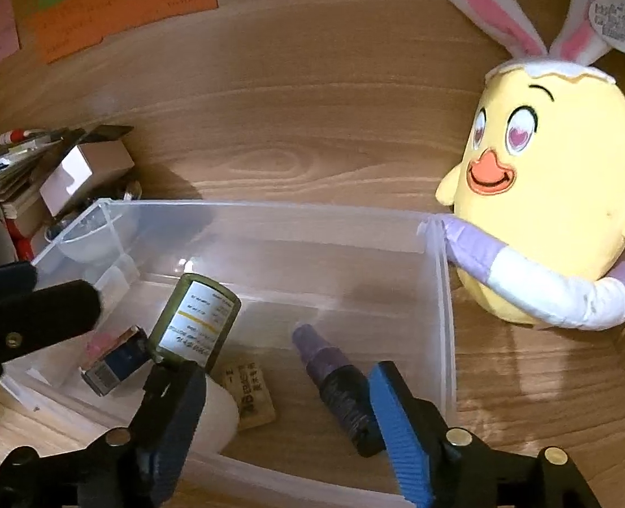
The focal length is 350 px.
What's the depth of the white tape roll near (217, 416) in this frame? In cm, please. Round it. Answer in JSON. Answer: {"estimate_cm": 15}
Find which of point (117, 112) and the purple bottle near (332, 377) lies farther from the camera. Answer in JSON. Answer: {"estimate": "point (117, 112)"}
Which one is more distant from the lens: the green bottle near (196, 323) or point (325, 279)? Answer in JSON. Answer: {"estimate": "point (325, 279)"}
